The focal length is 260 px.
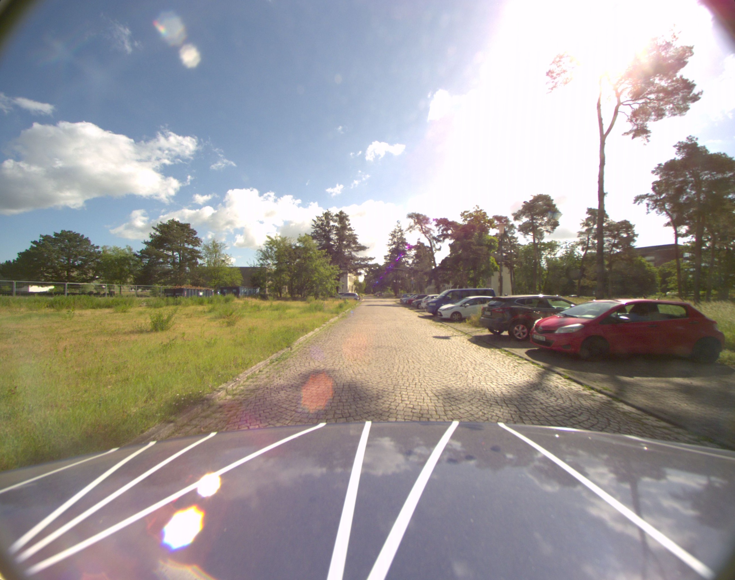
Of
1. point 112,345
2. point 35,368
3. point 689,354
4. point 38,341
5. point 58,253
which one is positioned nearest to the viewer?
point 35,368

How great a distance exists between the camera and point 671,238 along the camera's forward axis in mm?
36461

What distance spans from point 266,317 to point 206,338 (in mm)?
5286

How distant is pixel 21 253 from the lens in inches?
2495

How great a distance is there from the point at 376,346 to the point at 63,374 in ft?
22.8

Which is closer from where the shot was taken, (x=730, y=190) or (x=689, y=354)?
(x=689, y=354)

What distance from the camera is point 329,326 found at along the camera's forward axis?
12.9 m

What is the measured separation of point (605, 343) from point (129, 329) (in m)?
15.7

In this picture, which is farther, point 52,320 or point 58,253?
point 58,253

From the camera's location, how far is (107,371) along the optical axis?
495 centimetres

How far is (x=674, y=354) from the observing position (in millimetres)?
6003

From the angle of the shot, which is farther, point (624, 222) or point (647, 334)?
point (624, 222)

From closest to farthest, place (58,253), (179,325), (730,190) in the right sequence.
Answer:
(179,325)
(730,190)
(58,253)

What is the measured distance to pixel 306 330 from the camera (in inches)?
415

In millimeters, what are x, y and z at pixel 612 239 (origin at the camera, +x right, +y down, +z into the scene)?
(51395, -11204, 54408)

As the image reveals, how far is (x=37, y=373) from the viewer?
4.77 m

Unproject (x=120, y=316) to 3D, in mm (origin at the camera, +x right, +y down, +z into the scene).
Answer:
(-13937, 1312, 14461)

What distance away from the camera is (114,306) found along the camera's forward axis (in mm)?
17778

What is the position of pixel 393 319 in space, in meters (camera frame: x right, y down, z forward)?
(1.69, 1.77, 17.48)

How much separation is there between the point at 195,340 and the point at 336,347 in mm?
4624

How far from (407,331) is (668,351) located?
794 centimetres

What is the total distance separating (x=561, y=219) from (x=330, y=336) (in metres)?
44.7

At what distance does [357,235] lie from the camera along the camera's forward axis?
6403cm
